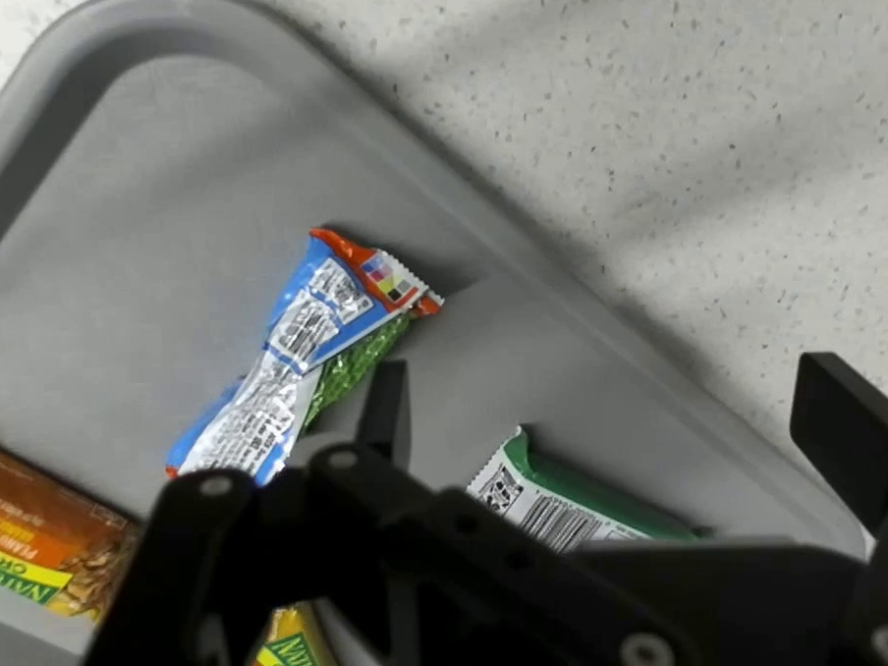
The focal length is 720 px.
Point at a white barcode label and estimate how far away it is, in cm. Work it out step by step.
Position in the image: (331, 284)
Edges: (316, 268), (361, 313)
Apparent size = √((361 - 316)² + (313 - 268)²) = 64 px
Actual size ≈ 2.2 cm
Depth = focal length × actual size / apparent size = 720 × 2.2 / 64 = 24.8 cm
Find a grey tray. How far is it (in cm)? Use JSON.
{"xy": [179, 141], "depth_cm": 24.0}
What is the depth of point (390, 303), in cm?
24.6
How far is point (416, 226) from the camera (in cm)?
26.1
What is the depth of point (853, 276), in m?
0.293
